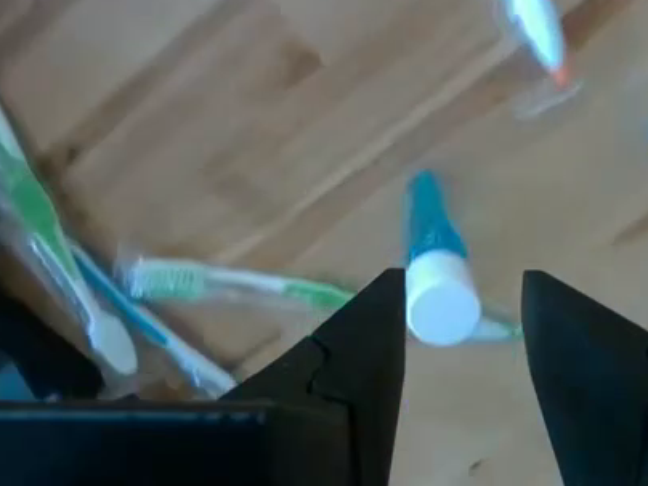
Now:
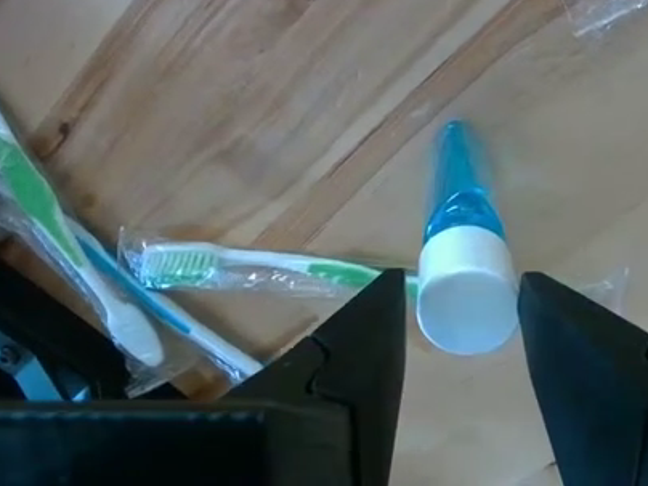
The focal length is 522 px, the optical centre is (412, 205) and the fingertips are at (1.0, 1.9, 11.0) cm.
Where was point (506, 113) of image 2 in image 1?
[462, 169]
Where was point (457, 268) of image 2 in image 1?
[439, 280]
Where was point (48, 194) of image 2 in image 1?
[51, 211]
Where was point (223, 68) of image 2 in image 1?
[231, 114]
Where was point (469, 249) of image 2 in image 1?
[447, 266]
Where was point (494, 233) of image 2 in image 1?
[463, 257]
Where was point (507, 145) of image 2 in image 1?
[462, 193]
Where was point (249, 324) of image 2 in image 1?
[221, 338]
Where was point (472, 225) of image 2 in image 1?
[448, 249]
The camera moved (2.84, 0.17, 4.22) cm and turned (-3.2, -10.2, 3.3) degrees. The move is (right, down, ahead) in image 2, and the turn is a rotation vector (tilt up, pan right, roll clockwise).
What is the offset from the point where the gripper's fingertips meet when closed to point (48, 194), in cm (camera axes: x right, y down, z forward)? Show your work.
Match in image 1: (51, 211)
Lens distortion: small
With the camera's turn undone = (51, 211) rotated by (3.2, 10.2, -3.3) degrees = (175, 199)
Disparity in x = 175 - 48 = 127 px
Pixels from centre = 175 - 412 = -237 px
Depth = (focal length * move right - pixels from centre * move ahead) / disparity = (522 * 2.84 - (-237) * 4.22) / 127 = (1482.48 - (-1000.14)) / 127 = 2482.62 / 127 = 19.5 cm
Right of the camera ~ -13.8 cm
Down from the camera ~ -0.4 cm
Offset = (right, down, depth) - fingertips = (-13.8, -0.4, 19.5) - (1.0, 1.9, 11.0) = (-14.8, -2.3, 8.5) cm
Would the fingertips close on that exact spot? no
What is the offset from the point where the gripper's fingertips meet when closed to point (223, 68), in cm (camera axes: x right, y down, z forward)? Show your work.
Match in image 1: (231, 114)
Lens distortion: small
With the camera's turn undone = (231, 114) rotated by (3.2, 10.2, -3.3) degrees = (323, 96)
Disparity in x = 323 - 223 = 100 px
Pixels from centre = 323 - 412 = -89 px
Depth = (focal length * move right - pixels from centre * move ahead) / disparity = (522 * 2.84 - (-89) * 4.22) / 100 = (1482.48 - (-375.58)) / 100 = 1858.06 / 100 = 18.6 cm
Right of the camera = (x - centre x) * depth / focal length = (223 - 412) * 18.6 / 522 = -6.7 cm
Down from the camera = (y - centre y) * depth / focal length = (68 - 205) * 18.6 / 522 = -4.9 cm
Offset = (right, down, depth) - fingertips = (-6.7, -4.9, 18.6) - (1.0, 1.9, 11.0) = (-7.7, -6.8, 7.6) cm
Would the fingertips close on that exact spot? no
